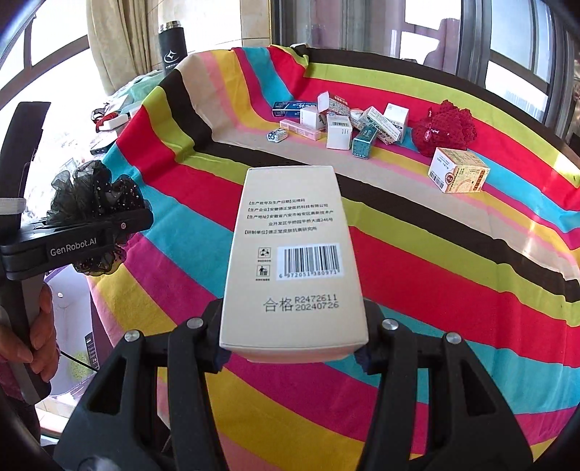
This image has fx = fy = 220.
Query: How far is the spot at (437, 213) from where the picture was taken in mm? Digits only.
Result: 240
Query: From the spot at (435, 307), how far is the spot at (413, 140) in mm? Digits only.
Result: 319
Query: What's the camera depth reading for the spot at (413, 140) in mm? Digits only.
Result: 348
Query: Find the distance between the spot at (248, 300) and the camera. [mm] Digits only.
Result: 80
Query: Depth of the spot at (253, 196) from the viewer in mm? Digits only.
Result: 115
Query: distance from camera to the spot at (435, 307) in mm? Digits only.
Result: 158
